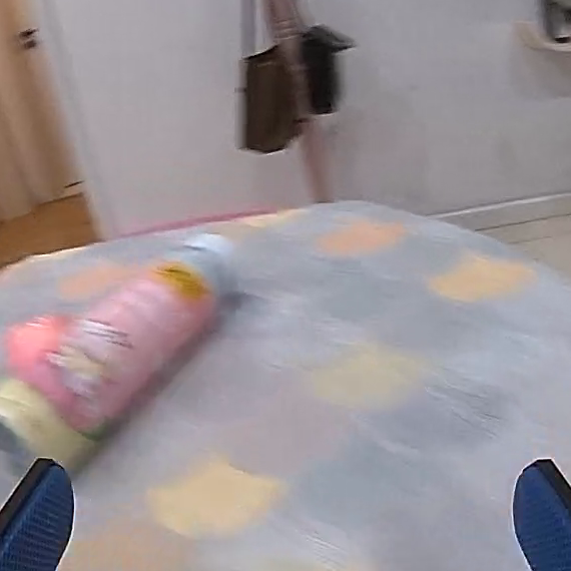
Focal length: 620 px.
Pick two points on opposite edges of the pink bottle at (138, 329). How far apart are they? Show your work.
Physical size ≈ 4.9 cm
Endpoints: (111, 293), (166, 366)
Size in the image = √((166 − 111)² + (366 − 293)²) = 91 px
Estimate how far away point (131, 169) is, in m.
1.89
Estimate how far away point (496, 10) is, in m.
1.64
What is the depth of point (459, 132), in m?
1.84
